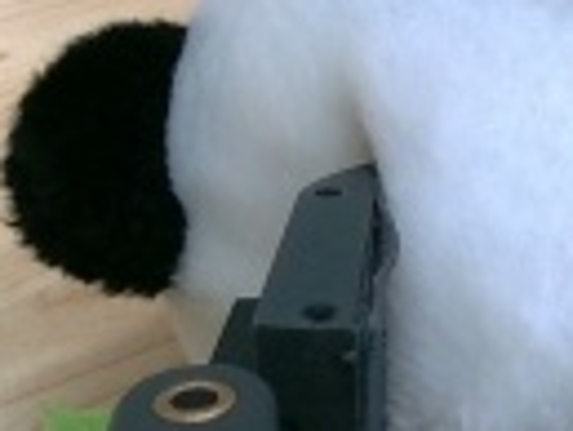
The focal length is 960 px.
Q: how far away is the spot at pixel (166, 228) from the camera in this shot
In millimetres, please. Digits only.
A: 138
Q: how far away is the spot at pixel (473, 379) from the camera in this shot
In millimetres, please. Digits only.
A: 100
Q: how far away is the spot at pixel (206, 219) from the camera in this shot
In millimetres, please. Digits only.
A: 135
Q: how far away is the spot at pixel (490, 277) from the camera in this shot
In millimetres, please. Digits only.
A: 106
Q: how far away is the spot at pixel (330, 157) from the camera in this shot
In millimetres, please. Digits only.
A: 114
Q: how far away is the spot at pixel (513, 117) from the camera in this shot
In millimetres, please. Digits only.
A: 108
Q: Could you tell me how far apart the spot at pixel (206, 219) and the spot at pixel (513, 117) really are in millimetres? Digits only.
A: 47
